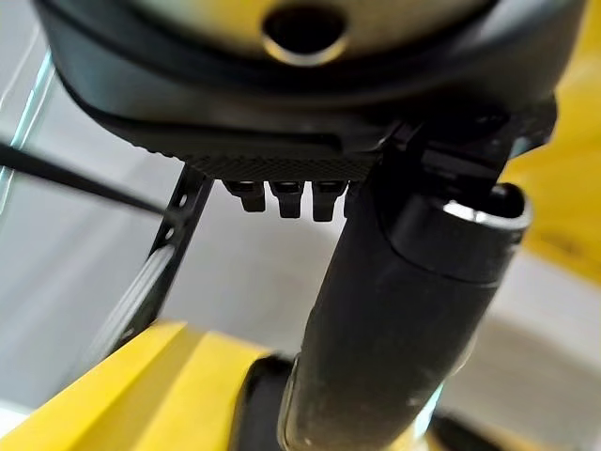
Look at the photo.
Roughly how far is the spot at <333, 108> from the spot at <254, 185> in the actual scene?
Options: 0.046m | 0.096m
0.096m

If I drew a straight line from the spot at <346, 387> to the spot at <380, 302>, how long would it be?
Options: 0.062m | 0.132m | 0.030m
0.030m

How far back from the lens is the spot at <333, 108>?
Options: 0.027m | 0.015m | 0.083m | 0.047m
0.047m

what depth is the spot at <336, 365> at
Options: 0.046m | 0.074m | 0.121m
0.074m

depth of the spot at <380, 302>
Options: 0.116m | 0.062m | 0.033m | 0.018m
0.062m

